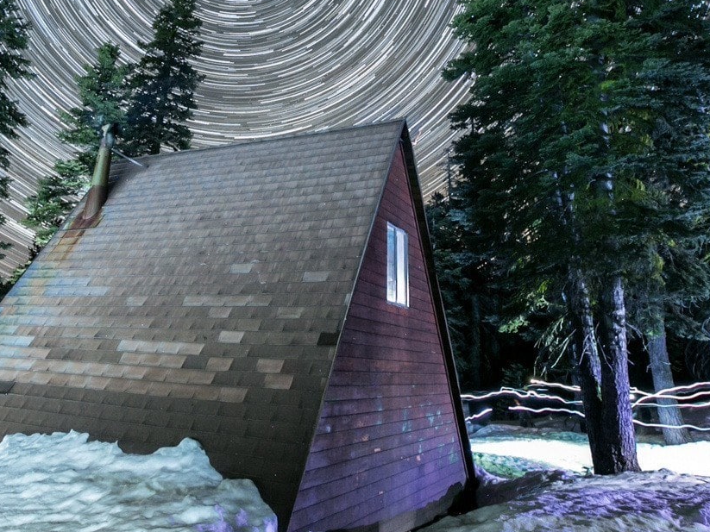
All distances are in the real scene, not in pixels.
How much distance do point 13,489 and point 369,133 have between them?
723 cm

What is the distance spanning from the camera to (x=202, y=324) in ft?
21.7

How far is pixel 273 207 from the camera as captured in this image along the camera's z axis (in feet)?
26.6

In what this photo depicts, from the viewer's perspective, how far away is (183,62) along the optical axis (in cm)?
2126

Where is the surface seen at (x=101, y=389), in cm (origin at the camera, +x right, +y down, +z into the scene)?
(-330, 159, 621)

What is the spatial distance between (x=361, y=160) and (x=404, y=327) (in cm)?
279

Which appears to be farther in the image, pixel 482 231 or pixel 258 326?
pixel 482 231

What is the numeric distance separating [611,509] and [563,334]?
7.62 meters

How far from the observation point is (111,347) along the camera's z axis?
6.69 meters

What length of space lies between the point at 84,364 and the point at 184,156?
5200mm

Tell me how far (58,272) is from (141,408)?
3.95 metres

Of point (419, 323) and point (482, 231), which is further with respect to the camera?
point (482, 231)

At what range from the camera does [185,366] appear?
20.2 feet

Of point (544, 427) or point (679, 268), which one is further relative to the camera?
point (544, 427)

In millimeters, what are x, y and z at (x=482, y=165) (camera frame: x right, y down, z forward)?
(3377, -2736, 14489)

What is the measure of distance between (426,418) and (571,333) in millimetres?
4896

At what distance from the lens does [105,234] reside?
8.84 metres

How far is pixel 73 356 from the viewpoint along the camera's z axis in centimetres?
676

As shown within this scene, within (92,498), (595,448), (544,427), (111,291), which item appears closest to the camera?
(92,498)

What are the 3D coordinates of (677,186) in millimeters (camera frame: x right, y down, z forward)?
(8297, -2067, 14428)

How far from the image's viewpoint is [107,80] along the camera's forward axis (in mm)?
19129

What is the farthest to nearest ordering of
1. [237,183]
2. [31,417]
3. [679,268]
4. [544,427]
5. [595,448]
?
1. [544,427]
2. [679,268]
3. [595,448]
4. [237,183]
5. [31,417]

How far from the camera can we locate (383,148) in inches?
333
